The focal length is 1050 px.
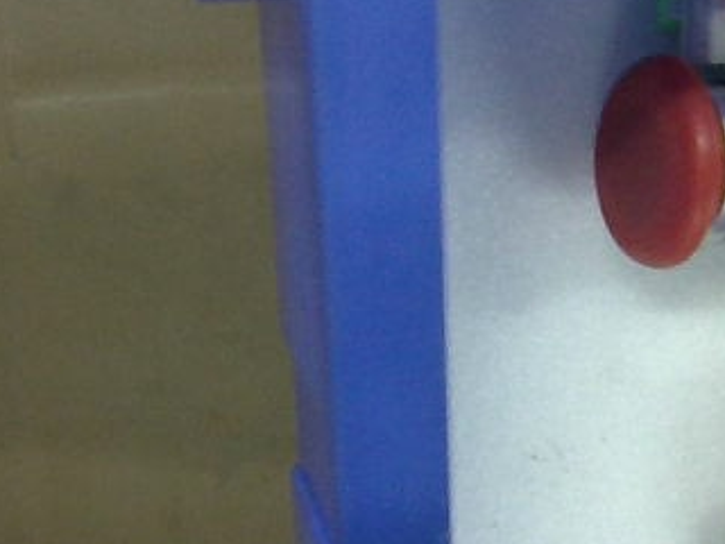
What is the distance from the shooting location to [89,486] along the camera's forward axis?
38.8cm

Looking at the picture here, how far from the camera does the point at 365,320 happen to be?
3.29 inches

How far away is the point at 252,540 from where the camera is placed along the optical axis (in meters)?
0.395

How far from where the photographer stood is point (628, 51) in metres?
0.204

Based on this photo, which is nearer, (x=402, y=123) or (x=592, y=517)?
(x=402, y=123)

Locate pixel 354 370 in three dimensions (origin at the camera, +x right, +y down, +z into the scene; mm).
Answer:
(-1, 8, 84)

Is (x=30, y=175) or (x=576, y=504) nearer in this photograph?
(x=576, y=504)

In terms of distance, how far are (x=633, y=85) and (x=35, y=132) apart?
0.752 feet

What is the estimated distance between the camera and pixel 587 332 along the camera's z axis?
8.48 inches

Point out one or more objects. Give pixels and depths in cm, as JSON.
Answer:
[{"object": "wall", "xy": [370, 298], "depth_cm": 8.3}, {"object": "red mushroom button", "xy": [674, 164], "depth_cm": 18.5}]

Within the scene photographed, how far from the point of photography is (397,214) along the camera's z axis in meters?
0.082

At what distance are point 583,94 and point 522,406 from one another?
6.4 centimetres

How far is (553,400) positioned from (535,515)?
26mm

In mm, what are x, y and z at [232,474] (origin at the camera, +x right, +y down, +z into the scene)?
(-49, 76, 389)

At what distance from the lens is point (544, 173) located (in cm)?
20.8

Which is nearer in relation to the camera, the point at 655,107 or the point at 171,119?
the point at 655,107

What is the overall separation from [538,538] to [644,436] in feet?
0.102

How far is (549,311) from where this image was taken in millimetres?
213
